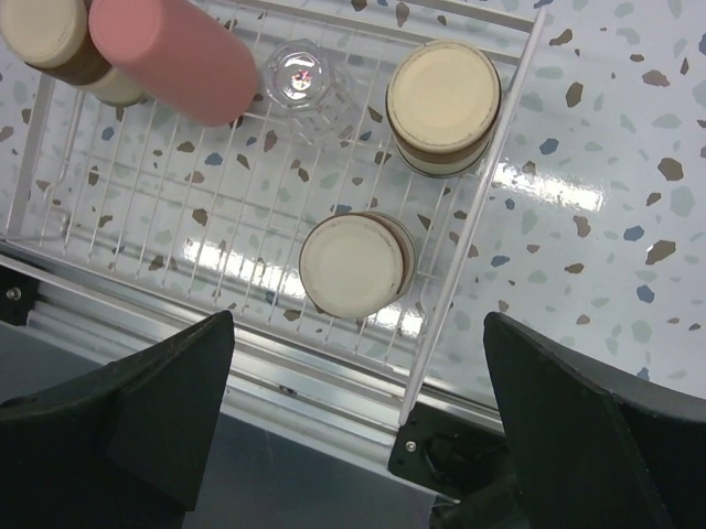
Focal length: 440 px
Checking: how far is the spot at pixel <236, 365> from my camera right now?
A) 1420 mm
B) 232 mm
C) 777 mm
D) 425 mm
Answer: D
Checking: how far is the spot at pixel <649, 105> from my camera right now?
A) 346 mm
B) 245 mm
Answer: A
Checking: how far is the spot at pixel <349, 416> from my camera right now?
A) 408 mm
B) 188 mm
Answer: A
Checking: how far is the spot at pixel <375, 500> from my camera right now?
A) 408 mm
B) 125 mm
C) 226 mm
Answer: A
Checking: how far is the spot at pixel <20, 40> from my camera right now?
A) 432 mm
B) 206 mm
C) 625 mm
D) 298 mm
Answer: D
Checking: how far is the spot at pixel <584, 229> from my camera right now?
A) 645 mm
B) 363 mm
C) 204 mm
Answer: B
